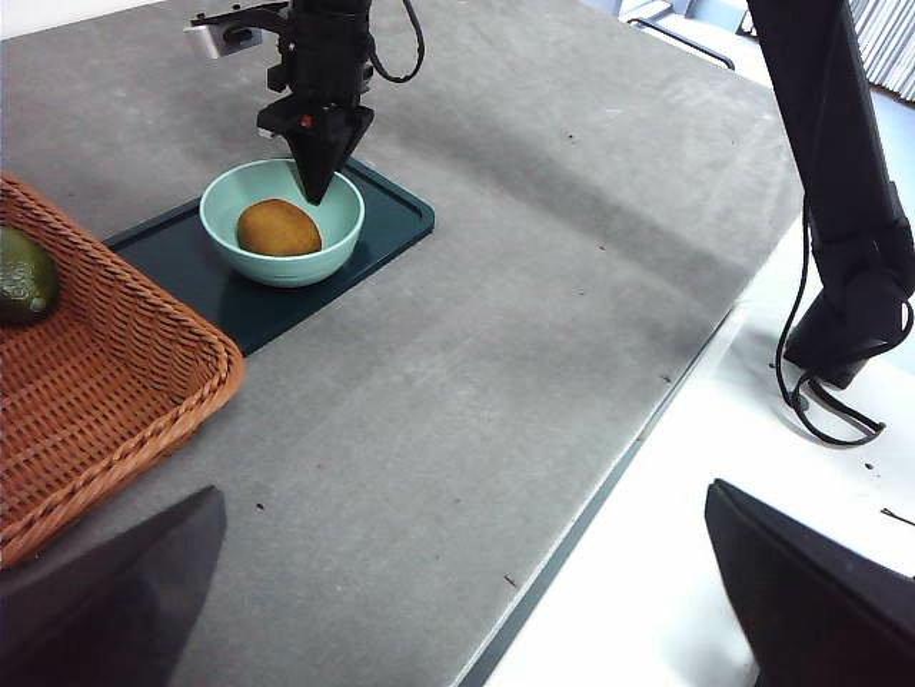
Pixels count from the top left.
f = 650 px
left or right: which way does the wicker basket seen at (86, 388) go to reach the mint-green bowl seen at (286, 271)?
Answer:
right
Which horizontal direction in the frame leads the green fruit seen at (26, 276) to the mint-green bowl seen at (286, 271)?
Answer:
right
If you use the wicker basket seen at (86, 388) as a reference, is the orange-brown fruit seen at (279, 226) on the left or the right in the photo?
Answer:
right
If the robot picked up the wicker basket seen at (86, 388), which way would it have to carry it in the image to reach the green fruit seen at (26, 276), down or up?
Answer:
up
